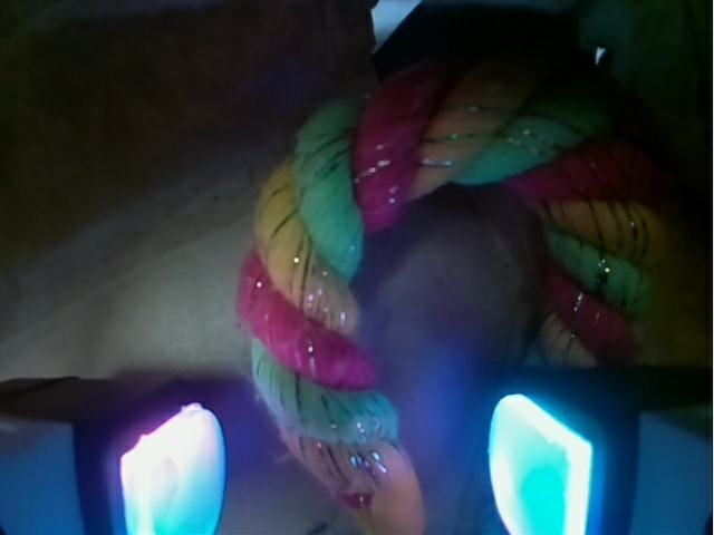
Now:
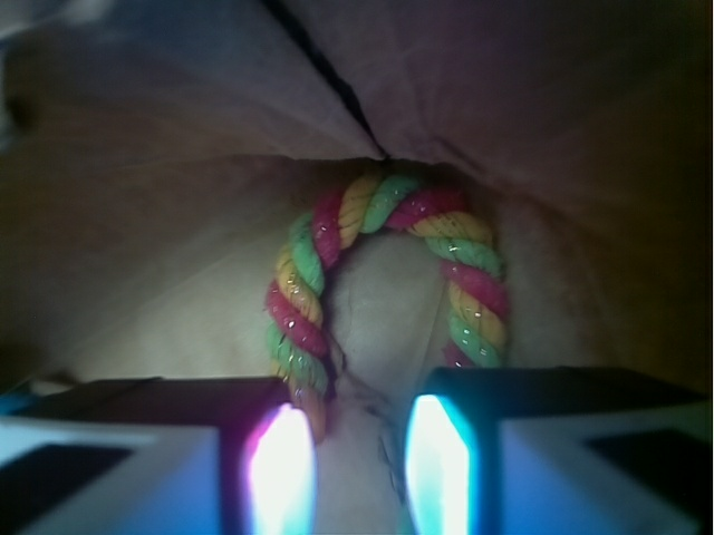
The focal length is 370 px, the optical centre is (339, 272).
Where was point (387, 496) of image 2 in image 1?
out of view
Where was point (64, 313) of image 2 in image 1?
out of view
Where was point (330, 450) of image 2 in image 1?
out of view
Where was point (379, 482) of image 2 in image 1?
out of view
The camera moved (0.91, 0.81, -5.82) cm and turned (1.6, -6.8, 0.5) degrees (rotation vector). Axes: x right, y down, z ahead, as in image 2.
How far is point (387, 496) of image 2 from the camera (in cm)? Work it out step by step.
Same point in image 1: out of view, so can't triangulate
Depth: about 11.5 cm
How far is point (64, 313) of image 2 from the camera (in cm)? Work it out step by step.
Same point in image 1: out of view, so can't triangulate
Depth: about 13.7 cm
